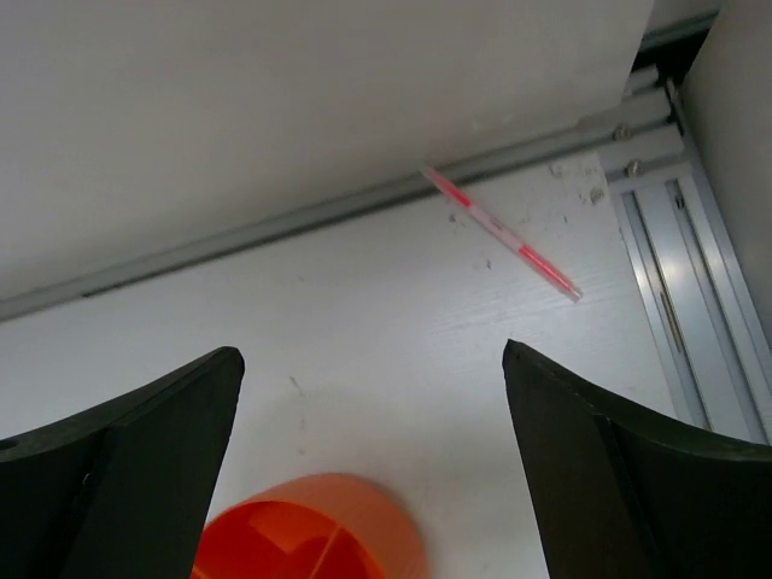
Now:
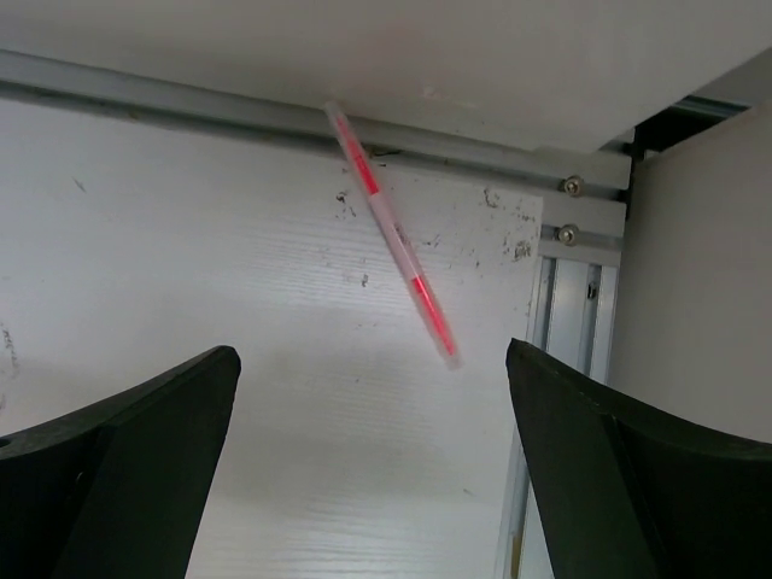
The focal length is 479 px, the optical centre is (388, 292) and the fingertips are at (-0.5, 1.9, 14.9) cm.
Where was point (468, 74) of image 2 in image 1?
[493, 103]
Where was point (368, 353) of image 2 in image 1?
[511, 311]
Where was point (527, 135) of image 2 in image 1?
[563, 116]
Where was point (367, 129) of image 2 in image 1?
[453, 170]
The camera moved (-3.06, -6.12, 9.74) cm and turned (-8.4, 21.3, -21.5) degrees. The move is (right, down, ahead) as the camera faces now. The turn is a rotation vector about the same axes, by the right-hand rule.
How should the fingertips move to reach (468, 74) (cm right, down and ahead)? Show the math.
Match in image 1: (493, 103)
Lens distortion: small
Without the rotation = (493, 103) rotated by (8.4, -21.3, 21.5) degrees = (395, 48)
Disparity in x = 395 - 468 = -73 px
Pixels from centre = 395 - 388 = 7 px
Depth = (focal length * move right - pixels from centre * move ahead) / disparity = (479 * (-3.06) - 7 * 9.74) / (-73) = (-1465.74 - 68.18) / (-73) = -1533.92 / (-73) = 21.0 cm
Right of the camera = (x - centre x) * depth / focal length = (468 - 388) * 21.0 / 479 = 3.5 cm
Down from the camera = (y - centre y) * depth / focal length = (74 - 292) * 21.0 / 479 = -9.6 cm
Offset = (right, down, depth) - fingertips = (3.5, -9.6, 21.0) - (-0.5, 1.9, 14.9) = (4.0, -11.5, 6.1) cm
Between the fingers? no
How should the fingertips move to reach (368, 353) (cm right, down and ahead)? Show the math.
Match in image 1: (511, 311)
Lens distortion: small
Without the rotation = (511, 311) rotated by (8.4, -21.3, 21.5) degrees = (332, 252)
Disparity in y = 252 - 353 = -101 px
Pixels from centre = 252 - 292 = -40 px
Depth = (focal length * move down - pixels from centre * move ahead) / disparity = (479 * (-6.12) - (-40) * 9.74) / (-101) = (-2931.48 - (-389.6)) / (-101) = -2541.88 / (-101) = 25.2 cm
Right of the camera = (x - centre x) * depth / focal length = (368 - 388) * 25.2 / 479 = -1.1 cm
Down from the camera = (y - centre y) * depth / focal length = (353 - 292) * 25.2 / 479 = 3.2 cm
Offset = (right, down, depth) - fingertips = (-1.1, 3.2, 25.2) - (-0.5, 1.9, 14.9) = (-0.6, 1.3, 10.3) cm
Between the fingers? no
